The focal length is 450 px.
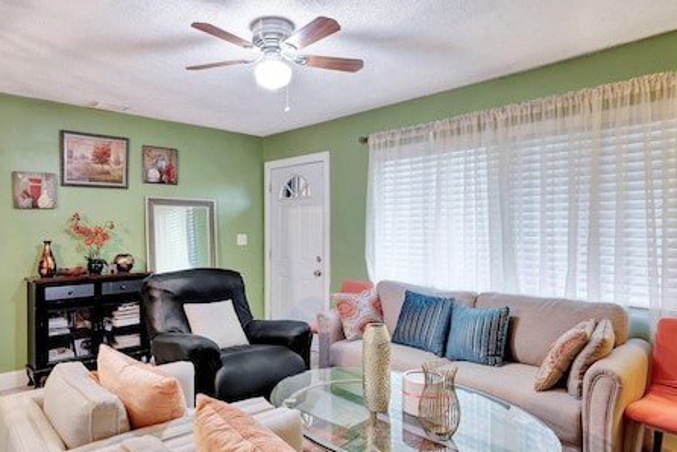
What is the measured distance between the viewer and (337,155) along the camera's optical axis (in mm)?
4707

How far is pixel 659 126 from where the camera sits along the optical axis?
2.84m

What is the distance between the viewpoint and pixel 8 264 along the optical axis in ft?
11.9

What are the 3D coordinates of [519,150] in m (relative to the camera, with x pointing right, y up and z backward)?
(1.29, 0.54, -3.41)

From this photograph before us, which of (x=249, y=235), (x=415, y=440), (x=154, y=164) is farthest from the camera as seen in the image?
(x=249, y=235)

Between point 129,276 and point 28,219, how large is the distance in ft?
3.22

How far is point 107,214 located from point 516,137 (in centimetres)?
365

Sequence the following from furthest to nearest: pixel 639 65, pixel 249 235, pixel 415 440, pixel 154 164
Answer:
pixel 249 235 → pixel 154 164 → pixel 639 65 → pixel 415 440

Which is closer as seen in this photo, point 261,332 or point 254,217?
point 261,332

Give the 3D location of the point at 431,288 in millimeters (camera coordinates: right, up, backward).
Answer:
(729, -505, -3663)

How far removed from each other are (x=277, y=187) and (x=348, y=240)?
4.23ft

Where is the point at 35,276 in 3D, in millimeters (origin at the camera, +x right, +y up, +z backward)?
(-2659, -446, -3741)

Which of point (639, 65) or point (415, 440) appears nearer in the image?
point (415, 440)

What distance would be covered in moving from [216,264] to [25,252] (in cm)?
188

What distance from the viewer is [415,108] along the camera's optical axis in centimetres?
410

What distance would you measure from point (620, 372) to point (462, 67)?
2.18 meters

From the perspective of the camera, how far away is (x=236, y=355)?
2943 millimetres

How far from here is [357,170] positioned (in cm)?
453

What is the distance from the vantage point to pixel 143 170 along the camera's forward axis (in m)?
4.48

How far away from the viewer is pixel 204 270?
362 centimetres

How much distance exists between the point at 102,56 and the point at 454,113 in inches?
106

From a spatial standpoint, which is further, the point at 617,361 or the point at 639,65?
the point at 639,65

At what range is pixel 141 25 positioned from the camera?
2.50m
